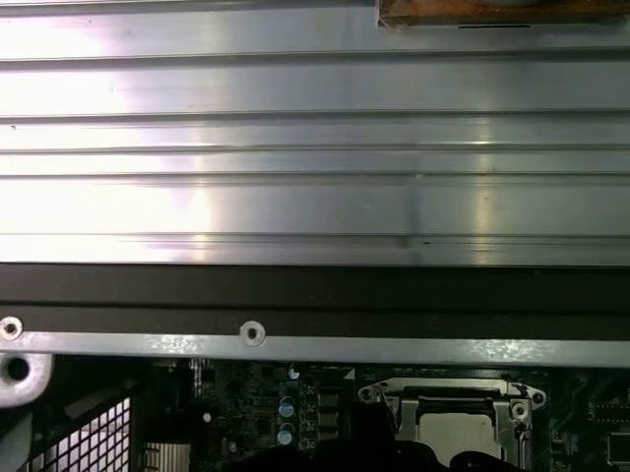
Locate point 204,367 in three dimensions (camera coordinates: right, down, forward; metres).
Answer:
(-0.064, 0.073, 0.225)

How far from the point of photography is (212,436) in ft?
0.73

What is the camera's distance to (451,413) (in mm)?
209

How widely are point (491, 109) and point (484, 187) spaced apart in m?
0.05

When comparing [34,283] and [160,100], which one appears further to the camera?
[160,100]

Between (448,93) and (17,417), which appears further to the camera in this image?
(448,93)

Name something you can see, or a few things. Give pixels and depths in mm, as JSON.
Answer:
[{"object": "metal cpu cover", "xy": [458, 398], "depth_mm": 213}]

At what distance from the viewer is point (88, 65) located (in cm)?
26.4

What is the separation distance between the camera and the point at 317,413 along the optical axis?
0.22 m

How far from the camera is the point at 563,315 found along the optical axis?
73 mm

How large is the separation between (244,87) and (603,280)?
23.6cm

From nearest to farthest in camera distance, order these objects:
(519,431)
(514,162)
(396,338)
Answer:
1. (396,338)
2. (519,431)
3. (514,162)

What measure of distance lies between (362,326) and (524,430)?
0.19 metres

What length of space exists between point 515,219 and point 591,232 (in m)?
0.05

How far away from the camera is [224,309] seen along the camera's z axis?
7.7 cm

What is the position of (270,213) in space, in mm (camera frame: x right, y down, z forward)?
(-30, -17, 264)

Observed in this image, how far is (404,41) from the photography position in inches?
9.89

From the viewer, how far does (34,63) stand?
0.876ft
